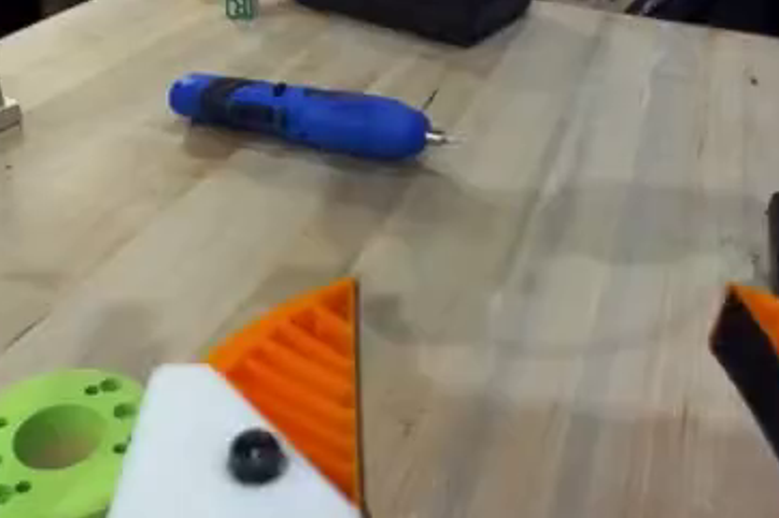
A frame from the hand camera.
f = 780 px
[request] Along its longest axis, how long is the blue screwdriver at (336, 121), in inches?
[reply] 8.6 inches.
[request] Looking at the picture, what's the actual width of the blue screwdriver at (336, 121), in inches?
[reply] roughly 1.6 inches
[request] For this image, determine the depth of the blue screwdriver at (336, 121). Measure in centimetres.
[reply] 57.4 centimetres, roughly.
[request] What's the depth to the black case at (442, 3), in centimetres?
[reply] Around 78.8 centimetres.
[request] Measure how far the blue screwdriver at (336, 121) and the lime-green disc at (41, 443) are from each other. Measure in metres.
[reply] Somewhere around 0.317 metres.
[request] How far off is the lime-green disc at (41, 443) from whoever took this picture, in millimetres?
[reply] The camera is 351 millimetres from the lime-green disc at (41, 443).
